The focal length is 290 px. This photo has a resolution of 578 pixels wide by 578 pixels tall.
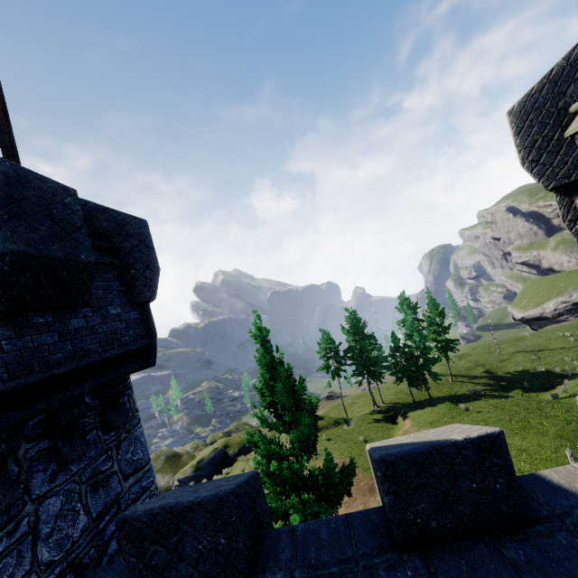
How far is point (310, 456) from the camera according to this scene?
32.9 ft

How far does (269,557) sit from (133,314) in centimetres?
467

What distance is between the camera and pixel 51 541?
3.74 metres

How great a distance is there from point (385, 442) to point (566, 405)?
32.4m

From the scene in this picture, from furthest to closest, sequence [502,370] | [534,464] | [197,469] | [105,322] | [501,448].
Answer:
[502,370] > [197,469] > [534,464] > [105,322] > [501,448]

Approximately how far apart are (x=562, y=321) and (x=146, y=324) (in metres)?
75.5

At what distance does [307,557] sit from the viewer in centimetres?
324

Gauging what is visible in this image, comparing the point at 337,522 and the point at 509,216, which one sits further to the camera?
the point at 509,216

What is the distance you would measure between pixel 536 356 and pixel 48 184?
55142mm

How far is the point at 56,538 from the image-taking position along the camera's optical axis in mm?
3805

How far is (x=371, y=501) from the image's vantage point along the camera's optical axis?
21.8m

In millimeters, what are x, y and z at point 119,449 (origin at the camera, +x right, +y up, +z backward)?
(-3069, -2906, -5238)

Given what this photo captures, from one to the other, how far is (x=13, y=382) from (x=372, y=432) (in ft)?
114

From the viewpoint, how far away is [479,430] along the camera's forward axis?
3.12 metres

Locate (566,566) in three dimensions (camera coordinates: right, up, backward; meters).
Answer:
(2.40, -2.40, -2.50)

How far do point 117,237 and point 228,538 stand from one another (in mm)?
5502

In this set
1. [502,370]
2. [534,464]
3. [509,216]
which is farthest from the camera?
[509,216]

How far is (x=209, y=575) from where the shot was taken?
10.4 ft

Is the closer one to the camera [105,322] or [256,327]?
[105,322]

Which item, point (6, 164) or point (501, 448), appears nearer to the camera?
point (501, 448)

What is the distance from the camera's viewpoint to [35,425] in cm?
393

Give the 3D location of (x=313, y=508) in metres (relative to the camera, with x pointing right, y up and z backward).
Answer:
(0.71, -6.25, -8.22)

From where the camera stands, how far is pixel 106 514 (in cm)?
462
